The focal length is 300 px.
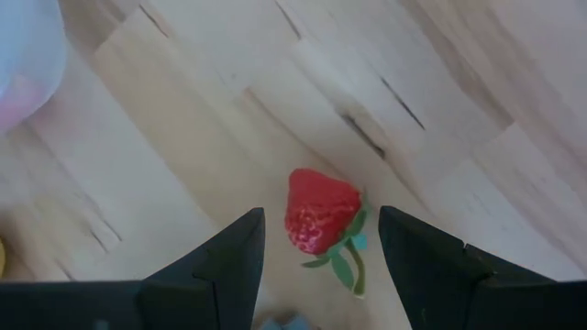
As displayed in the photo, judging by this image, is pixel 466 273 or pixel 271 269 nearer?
pixel 466 273

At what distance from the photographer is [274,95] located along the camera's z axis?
136 millimetres

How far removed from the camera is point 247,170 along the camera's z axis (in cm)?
13.9

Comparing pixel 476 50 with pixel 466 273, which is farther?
pixel 476 50

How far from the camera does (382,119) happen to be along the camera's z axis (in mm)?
131

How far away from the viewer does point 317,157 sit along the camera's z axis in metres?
0.14

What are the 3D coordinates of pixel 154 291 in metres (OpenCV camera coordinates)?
(-0.019, 0.016, 0.039)

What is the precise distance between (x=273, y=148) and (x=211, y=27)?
6.3cm

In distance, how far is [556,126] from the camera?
0.403 feet

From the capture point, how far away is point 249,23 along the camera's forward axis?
13.5 cm

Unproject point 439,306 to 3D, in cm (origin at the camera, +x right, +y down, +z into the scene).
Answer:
(3.4, 3.3, 7.0)

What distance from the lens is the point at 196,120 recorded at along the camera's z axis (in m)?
0.14

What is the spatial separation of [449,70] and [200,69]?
0.365 ft

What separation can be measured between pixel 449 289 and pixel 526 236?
90 millimetres

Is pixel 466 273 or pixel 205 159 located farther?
pixel 205 159

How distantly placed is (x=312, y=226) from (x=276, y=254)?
0.122 feet

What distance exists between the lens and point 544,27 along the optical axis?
121 millimetres
